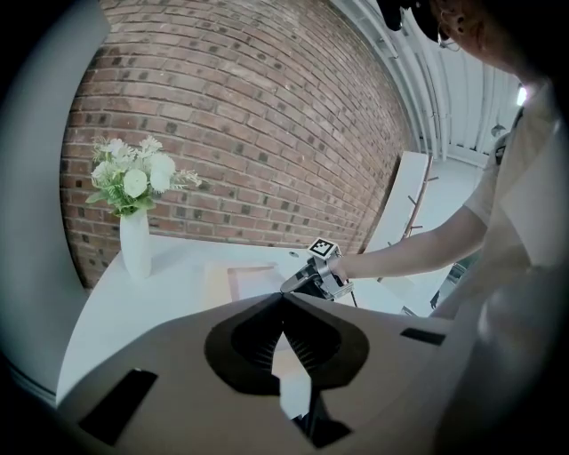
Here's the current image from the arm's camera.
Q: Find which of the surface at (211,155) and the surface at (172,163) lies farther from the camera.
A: the surface at (211,155)
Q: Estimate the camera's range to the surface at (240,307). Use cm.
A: 8.1 cm
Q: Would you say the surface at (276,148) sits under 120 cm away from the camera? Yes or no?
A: yes
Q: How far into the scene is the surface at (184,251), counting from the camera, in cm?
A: 41.9 cm
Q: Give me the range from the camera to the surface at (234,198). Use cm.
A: 53.6 cm
